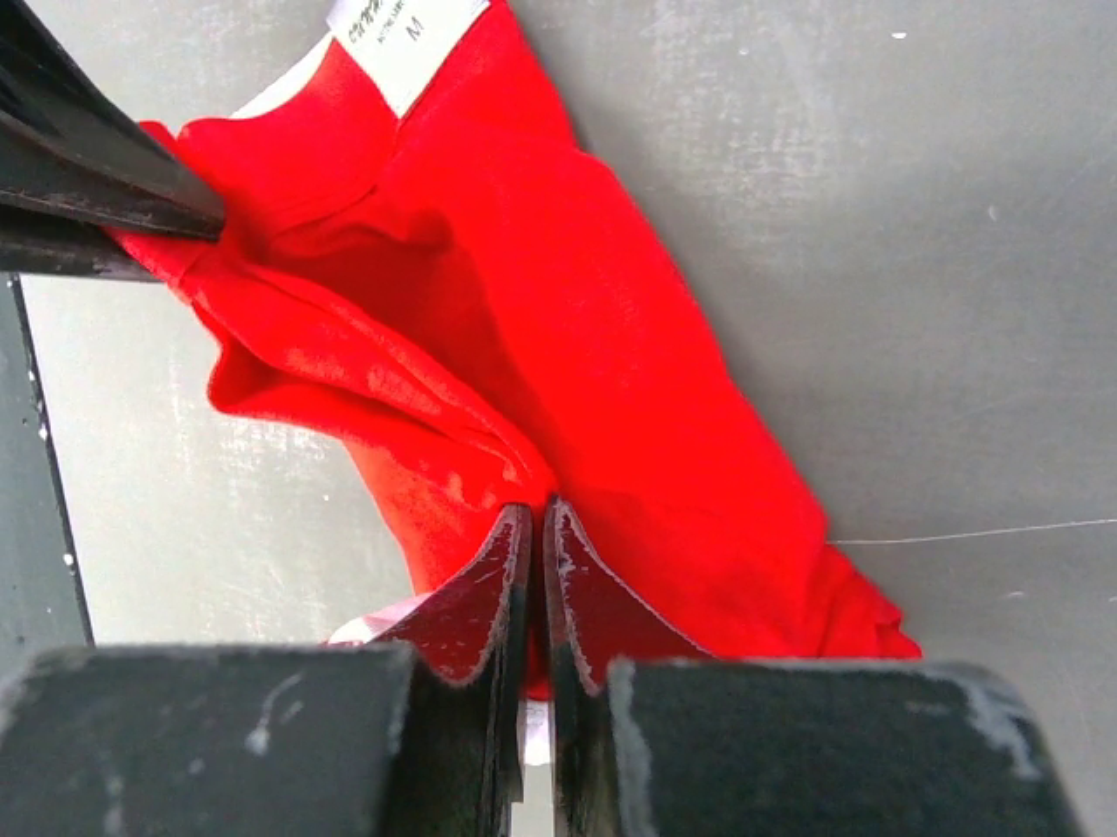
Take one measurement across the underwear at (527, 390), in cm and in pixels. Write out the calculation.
True size ≈ 9.2 cm
Edges: (371, 491), (687, 288)
Apparent size = sqrt((687 - 371)^2 + (491 - 288)^2) = 376 px
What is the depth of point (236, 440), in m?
0.23
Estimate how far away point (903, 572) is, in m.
0.16
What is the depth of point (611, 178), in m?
0.14
